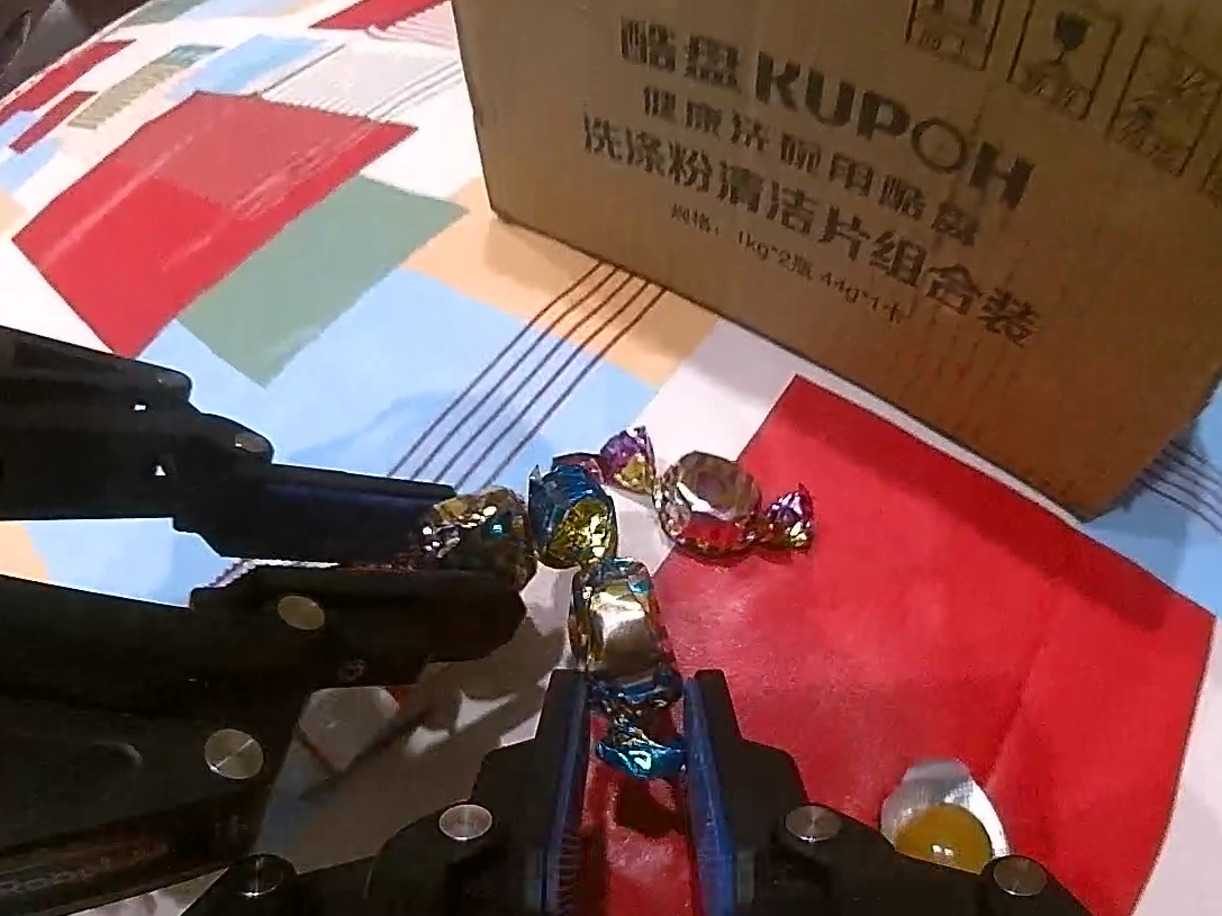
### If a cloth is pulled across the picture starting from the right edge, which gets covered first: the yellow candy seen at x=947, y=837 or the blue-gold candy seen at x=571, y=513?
The yellow candy.

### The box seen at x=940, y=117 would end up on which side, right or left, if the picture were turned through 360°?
Right.

